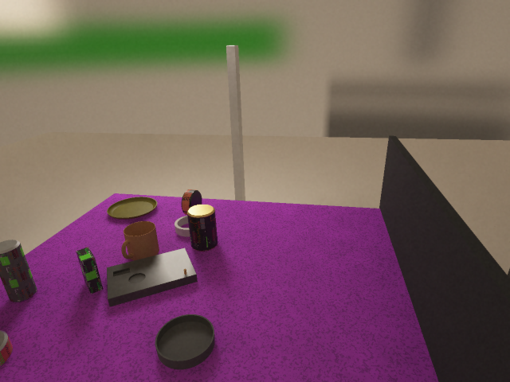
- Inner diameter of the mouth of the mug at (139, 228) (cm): 8
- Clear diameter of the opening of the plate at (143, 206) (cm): 16
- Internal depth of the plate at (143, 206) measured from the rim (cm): 1
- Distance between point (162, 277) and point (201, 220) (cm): 17
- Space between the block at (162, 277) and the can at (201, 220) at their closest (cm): 3
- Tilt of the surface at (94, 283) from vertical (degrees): 0
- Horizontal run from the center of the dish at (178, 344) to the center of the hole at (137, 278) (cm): 22
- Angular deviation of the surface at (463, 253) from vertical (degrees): 0
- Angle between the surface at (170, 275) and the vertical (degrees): 90
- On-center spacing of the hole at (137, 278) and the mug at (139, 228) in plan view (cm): 14
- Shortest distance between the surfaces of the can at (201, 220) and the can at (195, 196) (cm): 12
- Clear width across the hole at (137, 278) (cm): 4
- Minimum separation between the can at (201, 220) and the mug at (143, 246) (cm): 9
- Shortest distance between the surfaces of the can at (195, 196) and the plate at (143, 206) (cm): 12
